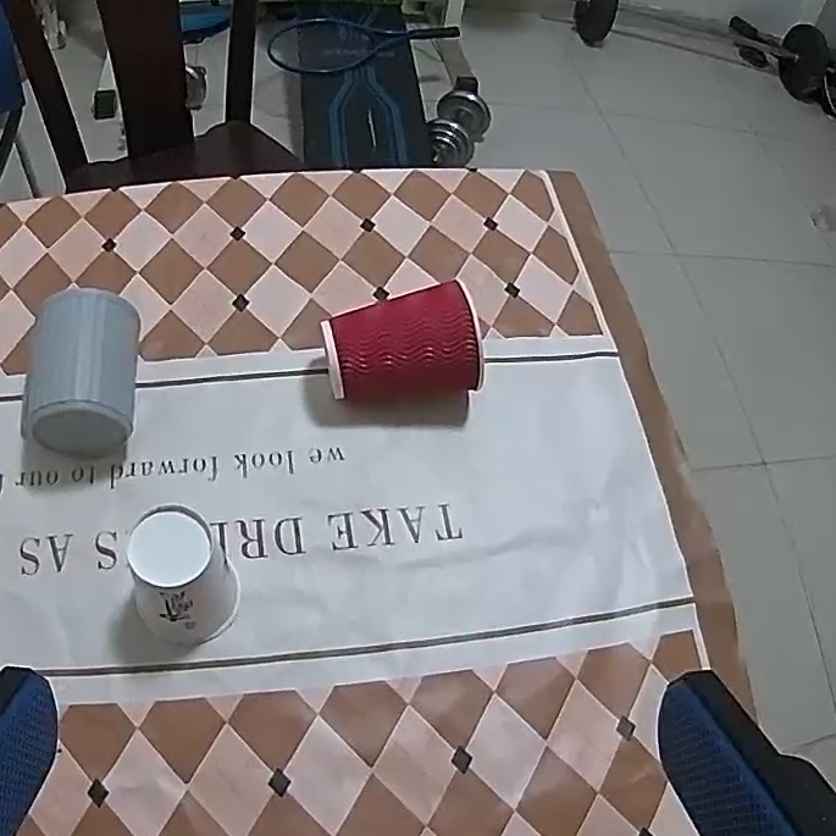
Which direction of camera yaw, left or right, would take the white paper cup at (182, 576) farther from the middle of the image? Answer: right
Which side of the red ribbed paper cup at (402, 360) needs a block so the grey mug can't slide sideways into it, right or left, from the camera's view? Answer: left
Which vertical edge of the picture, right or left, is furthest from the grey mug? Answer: right
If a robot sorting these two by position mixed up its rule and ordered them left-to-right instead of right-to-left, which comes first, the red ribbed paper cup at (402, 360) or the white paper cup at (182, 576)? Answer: the white paper cup
